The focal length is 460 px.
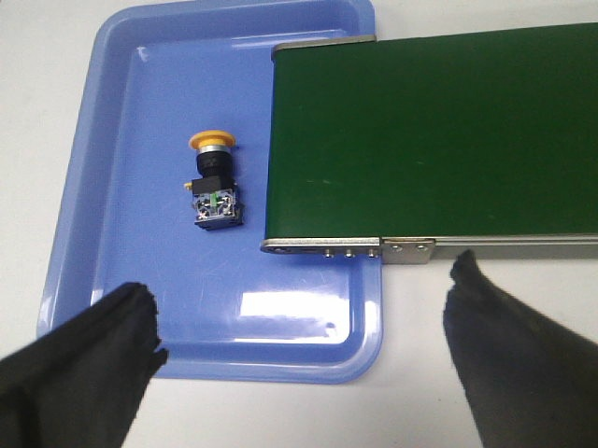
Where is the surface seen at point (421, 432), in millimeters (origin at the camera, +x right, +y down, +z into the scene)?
(81, 153, 307)

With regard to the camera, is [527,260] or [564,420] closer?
[564,420]

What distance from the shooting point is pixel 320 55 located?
0.345m

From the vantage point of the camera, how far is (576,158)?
0.941 feet

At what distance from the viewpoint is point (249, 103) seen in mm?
420

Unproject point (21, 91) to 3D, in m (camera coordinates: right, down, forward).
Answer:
(-0.284, -0.114, 0.473)

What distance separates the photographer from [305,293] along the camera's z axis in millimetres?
350

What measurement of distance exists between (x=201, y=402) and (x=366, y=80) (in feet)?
0.863

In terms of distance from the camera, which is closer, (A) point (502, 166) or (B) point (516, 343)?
(B) point (516, 343)

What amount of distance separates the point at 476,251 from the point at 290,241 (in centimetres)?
13.0

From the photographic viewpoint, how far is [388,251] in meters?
0.309

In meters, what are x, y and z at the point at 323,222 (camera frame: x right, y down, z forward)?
(0.016, 0.013, 0.301)

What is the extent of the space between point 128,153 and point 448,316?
0.377m

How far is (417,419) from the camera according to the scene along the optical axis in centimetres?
31.0

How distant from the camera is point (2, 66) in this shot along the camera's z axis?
0.490m

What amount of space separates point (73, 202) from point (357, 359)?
0.859 ft

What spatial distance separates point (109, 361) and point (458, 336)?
7.3 cm

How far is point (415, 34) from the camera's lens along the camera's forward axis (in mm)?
416

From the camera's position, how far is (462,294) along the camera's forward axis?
0.333 ft

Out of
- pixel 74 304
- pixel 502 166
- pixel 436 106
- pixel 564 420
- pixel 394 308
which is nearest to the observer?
pixel 564 420

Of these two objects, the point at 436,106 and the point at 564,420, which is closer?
the point at 564,420

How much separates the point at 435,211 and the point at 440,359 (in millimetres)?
109

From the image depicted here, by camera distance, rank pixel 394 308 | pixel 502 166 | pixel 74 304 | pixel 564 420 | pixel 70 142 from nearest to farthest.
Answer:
pixel 564 420 → pixel 502 166 → pixel 394 308 → pixel 74 304 → pixel 70 142
